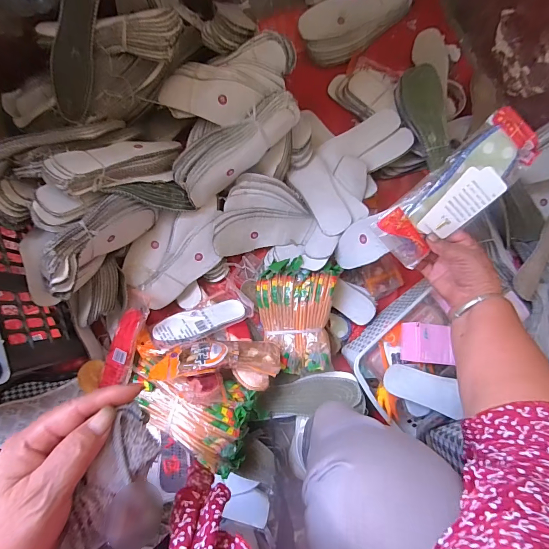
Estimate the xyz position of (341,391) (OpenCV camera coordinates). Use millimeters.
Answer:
(120, 217, 625)

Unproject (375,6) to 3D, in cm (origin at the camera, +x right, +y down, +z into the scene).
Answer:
(20.0, -54.3, 74.7)

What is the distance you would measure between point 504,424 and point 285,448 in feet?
1.469

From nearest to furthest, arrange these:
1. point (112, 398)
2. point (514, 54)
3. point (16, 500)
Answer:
point (16, 500)
point (112, 398)
point (514, 54)

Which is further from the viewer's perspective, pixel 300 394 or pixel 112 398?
pixel 300 394

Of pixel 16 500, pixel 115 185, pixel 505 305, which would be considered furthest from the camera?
pixel 115 185

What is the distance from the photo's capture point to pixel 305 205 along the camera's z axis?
672 mm

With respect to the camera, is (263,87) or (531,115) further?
(531,115)

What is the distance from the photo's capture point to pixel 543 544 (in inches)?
7.04

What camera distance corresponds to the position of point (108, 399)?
0.718ft

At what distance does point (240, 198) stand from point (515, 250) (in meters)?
0.540

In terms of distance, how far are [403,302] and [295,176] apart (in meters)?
0.318

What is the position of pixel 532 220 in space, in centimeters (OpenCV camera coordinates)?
(45.8, -9.4, 66.1)

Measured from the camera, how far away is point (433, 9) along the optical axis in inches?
31.18

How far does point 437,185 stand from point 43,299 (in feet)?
1.996

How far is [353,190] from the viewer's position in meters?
0.663

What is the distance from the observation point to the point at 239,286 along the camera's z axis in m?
0.689

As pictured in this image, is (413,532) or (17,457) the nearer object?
(17,457)

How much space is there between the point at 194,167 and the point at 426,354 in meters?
0.491

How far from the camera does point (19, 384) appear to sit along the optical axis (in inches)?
24.39

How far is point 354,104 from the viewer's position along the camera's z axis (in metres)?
0.736

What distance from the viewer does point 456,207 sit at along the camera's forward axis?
469 mm

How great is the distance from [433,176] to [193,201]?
0.369 meters
